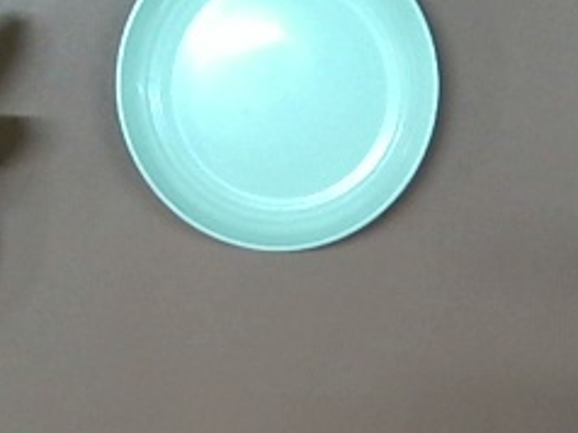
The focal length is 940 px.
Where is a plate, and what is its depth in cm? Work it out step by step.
Location: (278, 59)
Endpoints: (117, 83), (438, 83)
Span in the image = 438 - 117 = 321 px
Physical span ≈ 19.7 cm
Distance from the camera = focal length · physical span / span in the image = 940 · 19.7 / 321 = 57.7 cm
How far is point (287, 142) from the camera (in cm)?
60.0
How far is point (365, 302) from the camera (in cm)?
62.8
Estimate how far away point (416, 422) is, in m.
0.646
